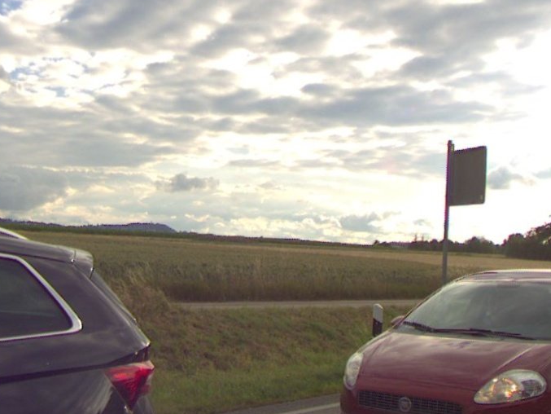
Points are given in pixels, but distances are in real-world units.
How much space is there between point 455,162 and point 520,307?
322 inches

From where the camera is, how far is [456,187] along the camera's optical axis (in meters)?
16.3

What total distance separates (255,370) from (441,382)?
6.17 metres

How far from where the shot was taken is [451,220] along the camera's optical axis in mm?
16085

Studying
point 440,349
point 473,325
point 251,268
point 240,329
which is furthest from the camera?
point 251,268

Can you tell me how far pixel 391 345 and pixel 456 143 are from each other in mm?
10369

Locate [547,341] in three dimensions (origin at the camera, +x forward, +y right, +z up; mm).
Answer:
(6164, 1817, -912)

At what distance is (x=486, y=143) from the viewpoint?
622 inches

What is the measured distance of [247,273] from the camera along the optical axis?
23.8m

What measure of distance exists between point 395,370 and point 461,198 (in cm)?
1057

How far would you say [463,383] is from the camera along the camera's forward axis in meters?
5.78

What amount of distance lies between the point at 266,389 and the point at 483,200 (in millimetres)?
7576

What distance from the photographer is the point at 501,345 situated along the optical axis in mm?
6127

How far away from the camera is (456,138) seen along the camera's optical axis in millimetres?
16315

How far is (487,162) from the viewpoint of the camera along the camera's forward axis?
15.8 m

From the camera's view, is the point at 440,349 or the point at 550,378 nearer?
the point at 550,378

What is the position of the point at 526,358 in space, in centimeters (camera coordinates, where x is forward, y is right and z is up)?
(596, 163, -100)

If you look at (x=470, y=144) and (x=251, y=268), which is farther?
(x=251, y=268)

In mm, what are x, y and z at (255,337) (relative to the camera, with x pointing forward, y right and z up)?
(14745, -371, -2265)

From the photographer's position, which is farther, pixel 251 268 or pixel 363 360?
pixel 251 268

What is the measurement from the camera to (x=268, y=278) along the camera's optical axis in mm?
22983

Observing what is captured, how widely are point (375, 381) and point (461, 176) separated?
10.7 m

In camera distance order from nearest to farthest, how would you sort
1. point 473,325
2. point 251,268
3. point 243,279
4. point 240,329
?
point 473,325
point 240,329
point 243,279
point 251,268
